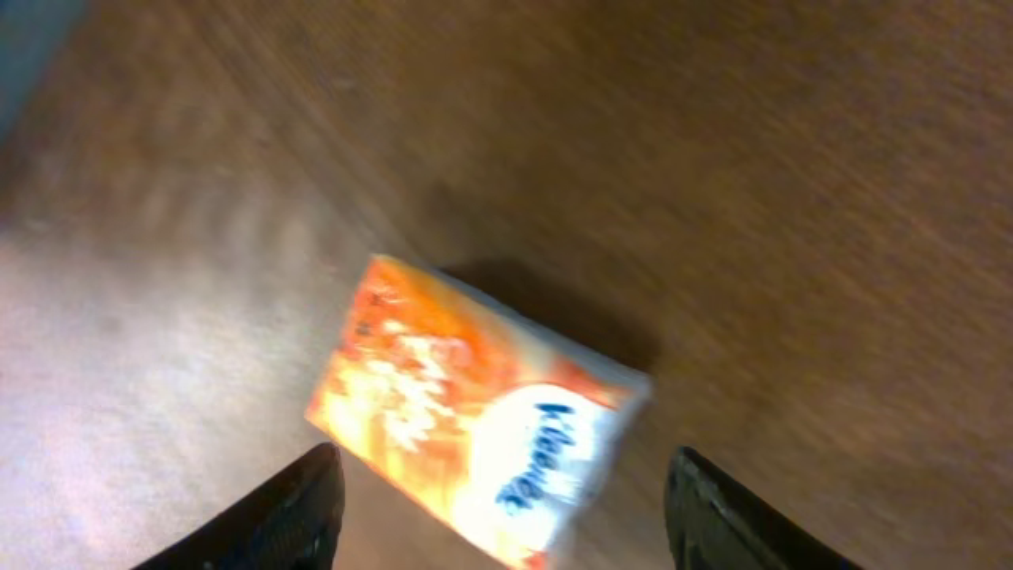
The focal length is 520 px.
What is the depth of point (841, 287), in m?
0.12
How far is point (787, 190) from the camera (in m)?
0.12
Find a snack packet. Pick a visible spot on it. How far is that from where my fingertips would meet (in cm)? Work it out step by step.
Where the fingertips would meet: pixel (500, 471), depth ≈ 9.5 cm
Snack packet: pixel (480, 409), depth ≈ 11.7 cm
Ahead = object depth - fingertip depth = 11.7 - 9.5 = 2.2 cm
Right of the fingertips ≈ -0.5 cm
Down from the fingertips ≈ -0.6 cm
Straight-line distance = √(ahead² + right² + down²) = √(2.2² + (-0.5)² + (-0.6)²) = 2.3 cm
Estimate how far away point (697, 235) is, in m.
0.13
